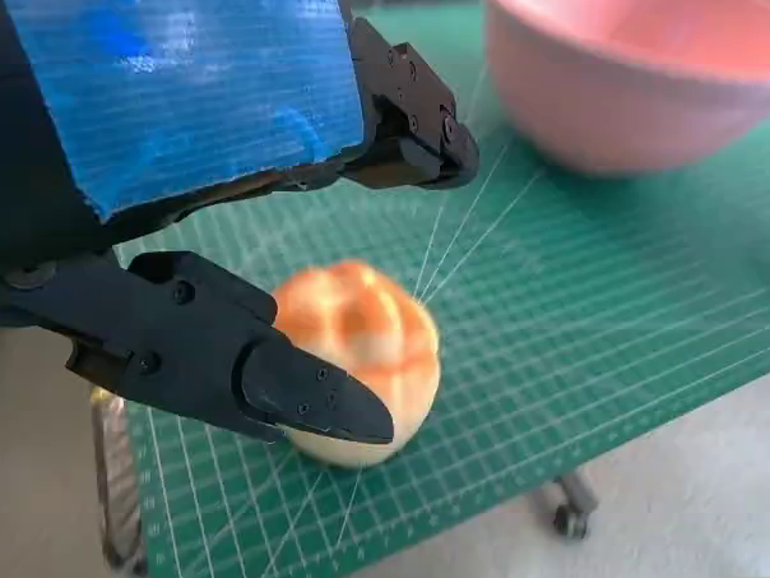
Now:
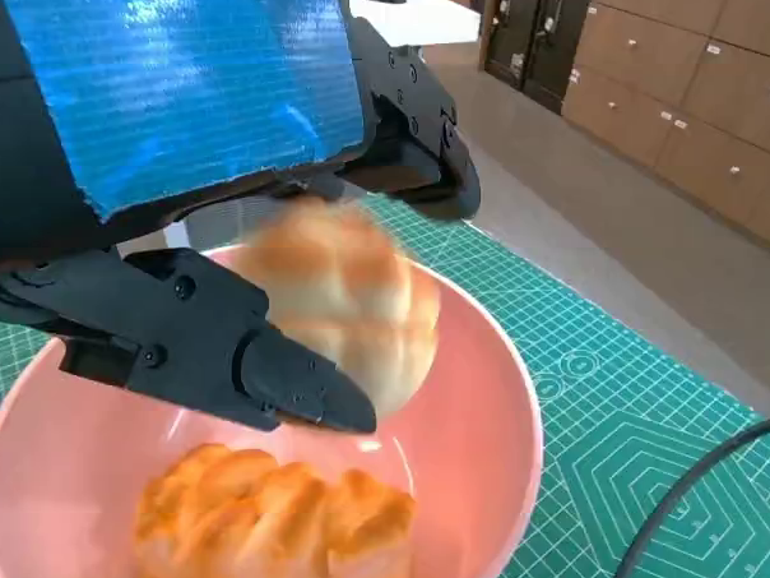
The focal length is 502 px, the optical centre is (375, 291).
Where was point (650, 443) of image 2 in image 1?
out of view
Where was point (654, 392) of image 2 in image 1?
out of view
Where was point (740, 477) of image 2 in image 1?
out of view
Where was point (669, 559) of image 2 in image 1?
out of view
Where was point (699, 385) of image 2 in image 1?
out of view
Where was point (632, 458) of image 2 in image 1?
out of view
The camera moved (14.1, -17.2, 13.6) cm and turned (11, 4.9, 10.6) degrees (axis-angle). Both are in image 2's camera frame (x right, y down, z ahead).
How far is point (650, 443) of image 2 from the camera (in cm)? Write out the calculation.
Same point in image 1: out of view, so can't triangulate
Depth ≈ 28.7 cm
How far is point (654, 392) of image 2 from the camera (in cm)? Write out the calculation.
Same point in image 1: out of view, so can't triangulate
Depth ≈ 31.6 cm
